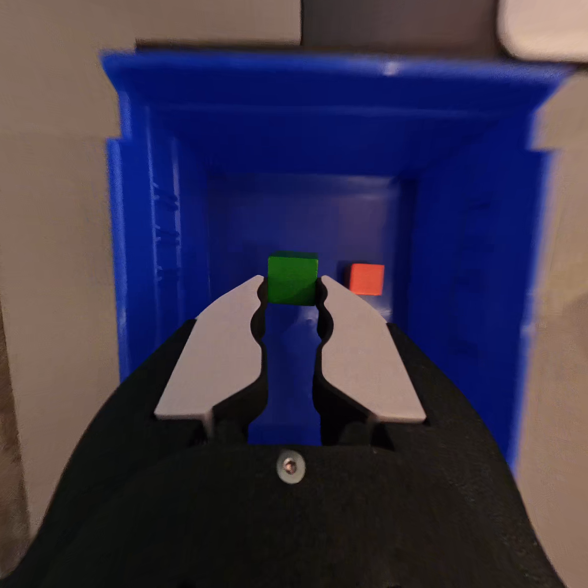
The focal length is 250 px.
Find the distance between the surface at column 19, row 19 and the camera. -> Approximately 19.7 cm.
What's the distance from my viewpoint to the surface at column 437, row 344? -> I'd estimate 19.2 cm.
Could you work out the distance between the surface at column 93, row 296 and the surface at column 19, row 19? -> Close to 22.6 cm.
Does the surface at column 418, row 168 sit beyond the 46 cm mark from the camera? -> No
